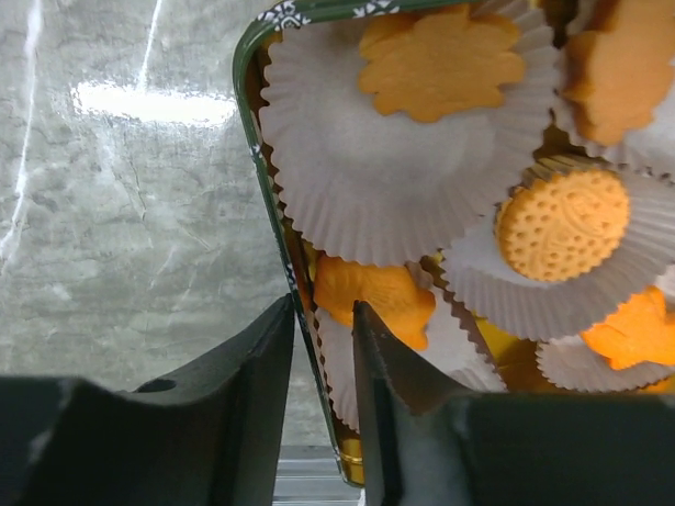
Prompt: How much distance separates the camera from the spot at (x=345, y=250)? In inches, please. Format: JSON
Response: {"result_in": 5.5}

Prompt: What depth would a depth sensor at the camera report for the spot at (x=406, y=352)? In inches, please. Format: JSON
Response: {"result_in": 3.8}

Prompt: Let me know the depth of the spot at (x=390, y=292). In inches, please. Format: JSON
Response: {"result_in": 6.1}

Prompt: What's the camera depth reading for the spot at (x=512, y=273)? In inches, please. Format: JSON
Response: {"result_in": 6.6}

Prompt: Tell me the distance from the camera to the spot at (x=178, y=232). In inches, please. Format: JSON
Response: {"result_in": 6.4}

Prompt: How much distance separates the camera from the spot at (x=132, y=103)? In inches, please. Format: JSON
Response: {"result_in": 5.4}

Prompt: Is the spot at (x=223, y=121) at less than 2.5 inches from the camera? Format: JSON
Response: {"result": false}

